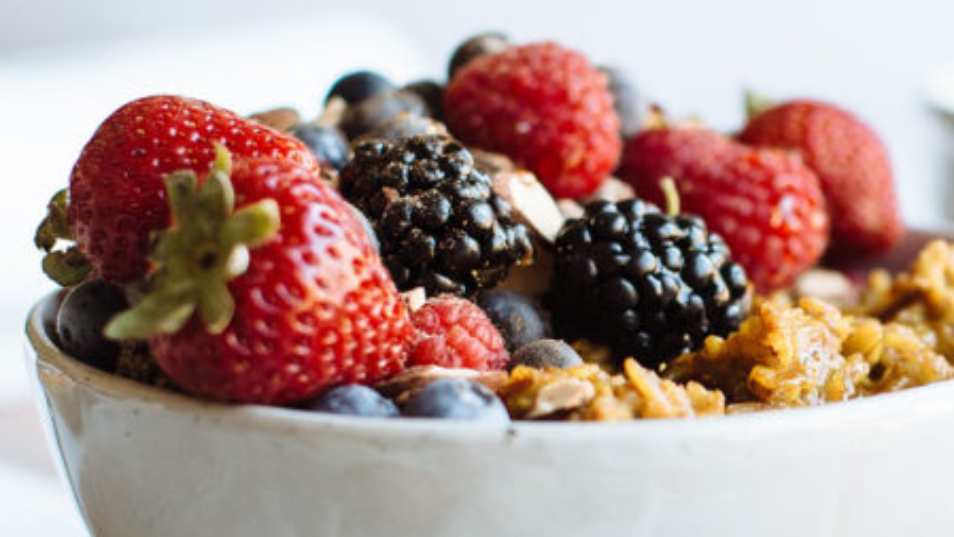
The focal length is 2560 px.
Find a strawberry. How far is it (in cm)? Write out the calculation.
Position in the image: (266, 289)
Edges: (151, 251), (411, 336)
Size in the image = √((411 − 151)² + (336 − 251)²) = 274 px
Actual size ≈ 3.6 cm
Distance from the camera = focal length × actual size / size in the image = 2560 × 3.6 / 274 = 33.6 cm
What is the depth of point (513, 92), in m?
0.411
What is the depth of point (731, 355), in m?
0.384
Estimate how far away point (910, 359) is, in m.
0.395
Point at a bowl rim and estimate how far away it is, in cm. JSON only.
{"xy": [644, 427], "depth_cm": 34.2}
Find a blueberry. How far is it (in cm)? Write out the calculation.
Position in the image: (455, 402)
Edges: (404, 400), (506, 406)
Size in the image = √((506 − 404)² + (406 − 400)²) = 102 px
Actual size ≈ 1.4 cm
Distance from the camera = focal length × actual size / size in the image = 2560 × 1.4 / 102 = 35.1 cm
